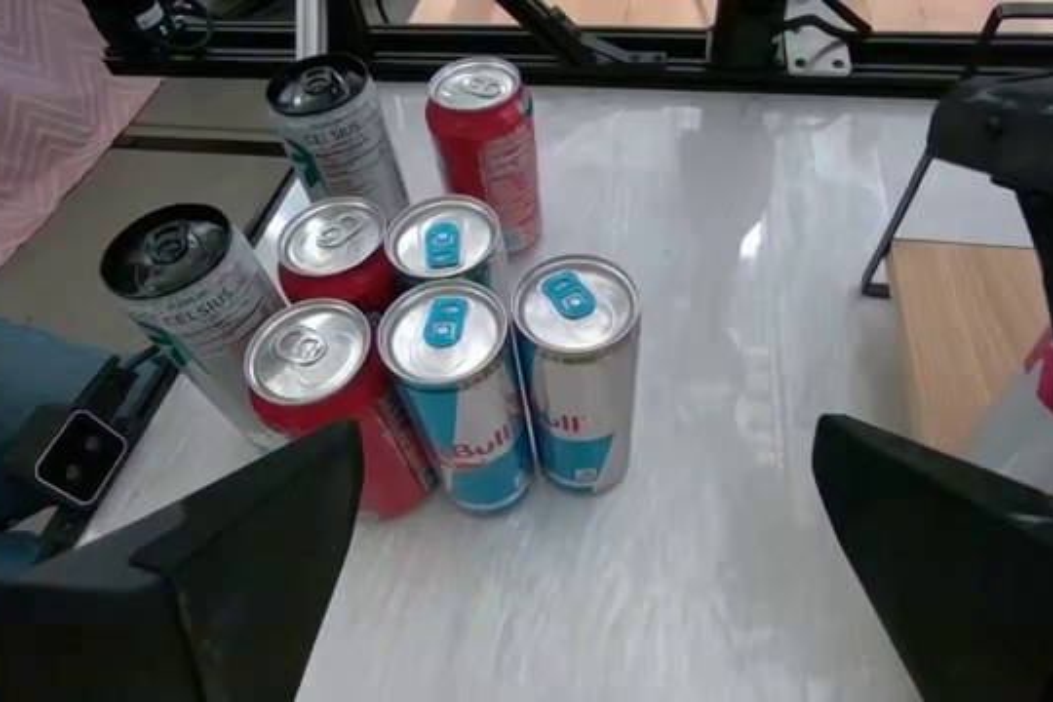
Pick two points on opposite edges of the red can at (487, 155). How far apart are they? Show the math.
True size ≈ 5.8 cm
Endpoints: (439, 161), (534, 151)
Size in the image = √((534 − 439)² + (161 − 151)²) = 96 px
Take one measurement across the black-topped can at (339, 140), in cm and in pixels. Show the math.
True size ≈ 5.2 cm
Endpoints: (289, 156), (384, 127)
Size in the image = √((384 − 289)² + (156 − 127)²) = 99 px
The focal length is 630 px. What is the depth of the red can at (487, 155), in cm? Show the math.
Depth = focal length × true size / size in the image = 630 × 5.8 / 96 = 38.1 cm
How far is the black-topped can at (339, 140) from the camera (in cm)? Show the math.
Depth = focal length × true size / size in the image = 630 × 5.2 / 99 = 33.1 cm
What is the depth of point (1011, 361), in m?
0.32
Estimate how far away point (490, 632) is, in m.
0.31
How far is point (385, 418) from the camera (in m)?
0.27
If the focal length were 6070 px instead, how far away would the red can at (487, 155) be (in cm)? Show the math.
Depth = focal length × true size / size in the image = 6070 × 5.8 / 96 = 366.7 cm
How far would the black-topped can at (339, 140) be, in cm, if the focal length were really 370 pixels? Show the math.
Depth = focal length × true size / size in the image = 370 × 5.2 / 99 = 19.4 cm
